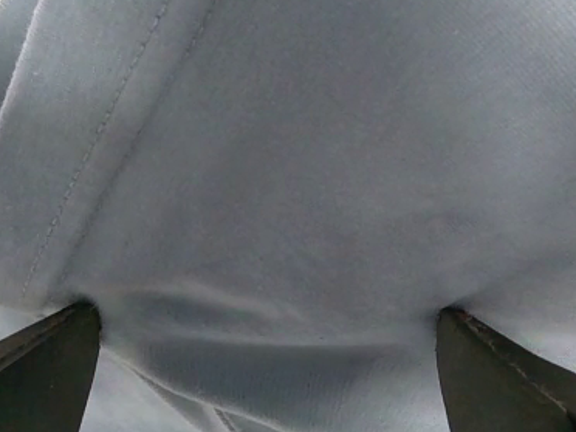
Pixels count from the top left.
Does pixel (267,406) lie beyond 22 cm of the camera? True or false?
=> False
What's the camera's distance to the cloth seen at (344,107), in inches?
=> 4.2 in
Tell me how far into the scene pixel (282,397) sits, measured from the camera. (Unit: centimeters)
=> 14.9 cm
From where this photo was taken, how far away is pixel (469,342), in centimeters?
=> 12.1 cm
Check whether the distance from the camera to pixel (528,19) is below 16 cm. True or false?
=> True
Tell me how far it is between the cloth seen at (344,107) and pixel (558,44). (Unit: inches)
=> 1.4 in
